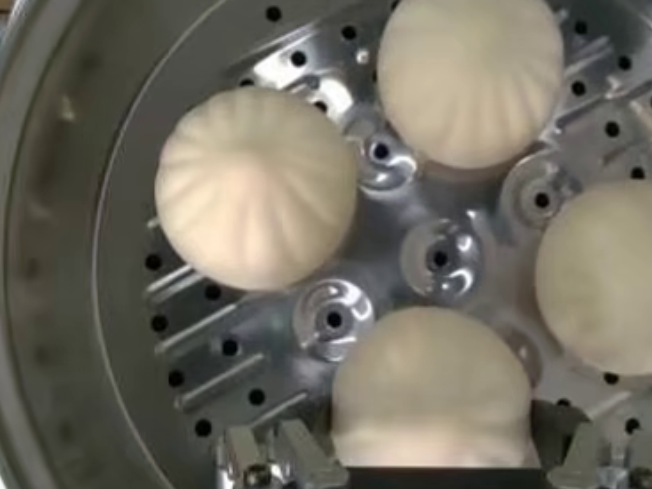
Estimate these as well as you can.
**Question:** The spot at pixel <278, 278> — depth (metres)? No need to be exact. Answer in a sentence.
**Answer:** The spot at pixel <278, 278> appears at a camera distance of 0.22m.

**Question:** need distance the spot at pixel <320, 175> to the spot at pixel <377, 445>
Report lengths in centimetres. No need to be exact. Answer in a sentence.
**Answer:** The distance of the spot at pixel <320, 175> from the spot at pixel <377, 445> is about 10cm.

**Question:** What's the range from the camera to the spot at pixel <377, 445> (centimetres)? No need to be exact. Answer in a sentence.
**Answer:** In camera coordinates, the spot at pixel <377, 445> has a depth of 22cm.

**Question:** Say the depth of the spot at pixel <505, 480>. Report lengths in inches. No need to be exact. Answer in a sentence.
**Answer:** The estimated depth of the spot at pixel <505, 480> from the camera is 6in.

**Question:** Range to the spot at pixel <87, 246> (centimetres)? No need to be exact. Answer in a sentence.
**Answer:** From the viewpoint of this photo, the spot at pixel <87, 246> is 24cm away.

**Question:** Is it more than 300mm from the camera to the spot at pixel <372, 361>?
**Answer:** no

